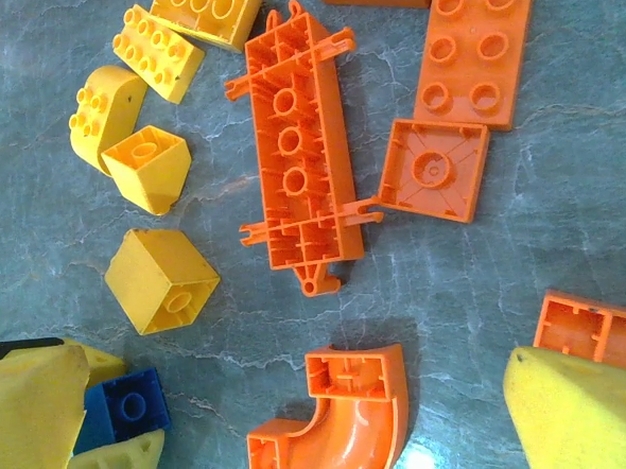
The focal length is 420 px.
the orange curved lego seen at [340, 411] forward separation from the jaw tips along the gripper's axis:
3.5 cm
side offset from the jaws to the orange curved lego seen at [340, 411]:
Right 1.6 cm
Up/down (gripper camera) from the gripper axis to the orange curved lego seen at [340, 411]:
Down
